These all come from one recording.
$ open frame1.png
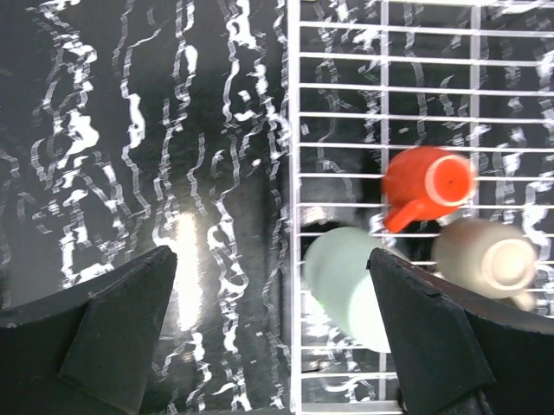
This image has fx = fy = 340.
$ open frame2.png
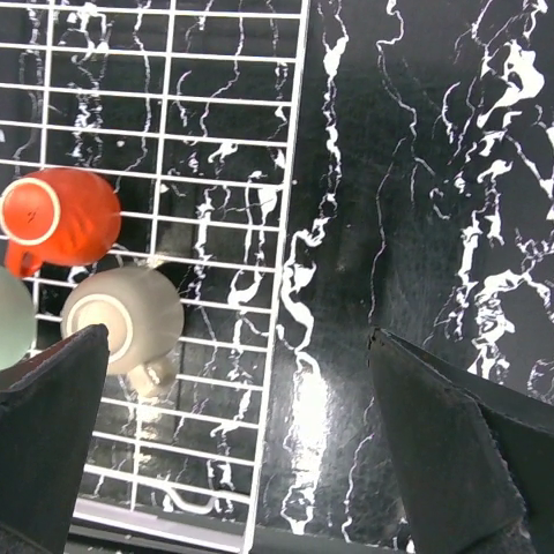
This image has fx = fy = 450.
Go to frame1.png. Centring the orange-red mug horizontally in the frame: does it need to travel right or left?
left
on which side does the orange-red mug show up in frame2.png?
left
